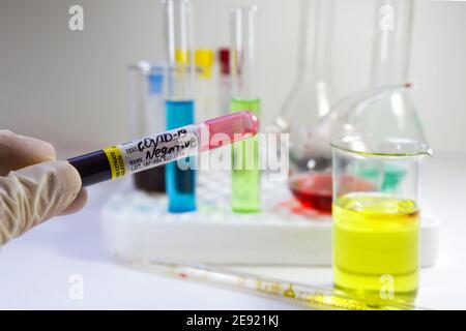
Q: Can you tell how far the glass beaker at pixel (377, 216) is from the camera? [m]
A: roughly 0.464 m
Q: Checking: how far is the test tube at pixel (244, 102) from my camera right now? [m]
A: roughly 0.539 m
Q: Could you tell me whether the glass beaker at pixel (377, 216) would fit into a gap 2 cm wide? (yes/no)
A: no
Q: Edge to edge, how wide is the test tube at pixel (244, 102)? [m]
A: roughly 0.016 m
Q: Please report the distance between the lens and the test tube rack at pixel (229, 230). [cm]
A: roughly 52.6 cm
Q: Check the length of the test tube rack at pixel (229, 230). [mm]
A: roughly 184 mm
